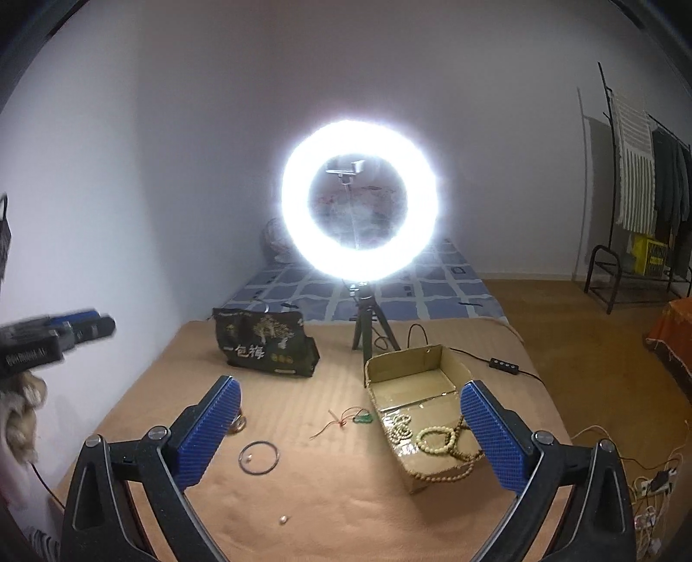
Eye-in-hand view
Is the gap between the camera and the surface at column 455, row 208 smaller than 340 centimetres?
A: No
B: Yes
B
What is the true 3D distance from the cardboard box at column 450, row 370 to the black printed bag at column 265, row 344?
A: 18.7 centimetres
B: 38.6 centimetres
B
i need the depth for the black printed bag at column 265, row 344
A: 87.1 centimetres
B: 55.1 centimetres
B
Does the tripod at column 361, row 203 lie farther from the camera than the surface at column 485, row 420?
A: Yes
B: No
A
